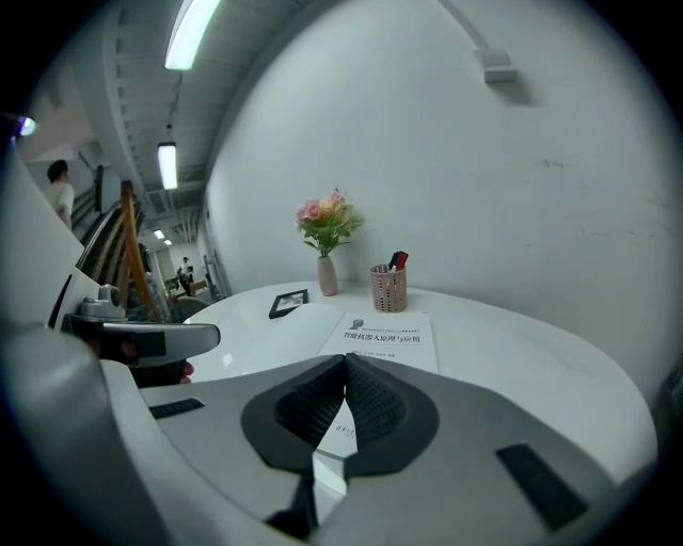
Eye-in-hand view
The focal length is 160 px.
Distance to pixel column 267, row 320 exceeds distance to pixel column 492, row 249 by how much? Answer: 11.4 cm.
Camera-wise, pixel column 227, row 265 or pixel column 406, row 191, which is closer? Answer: Pixel column 406, row 191.
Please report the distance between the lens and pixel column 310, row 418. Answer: 6.3 cm.
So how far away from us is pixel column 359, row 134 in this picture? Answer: 42.1 cm.
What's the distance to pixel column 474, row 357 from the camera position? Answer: 19.1 cm.
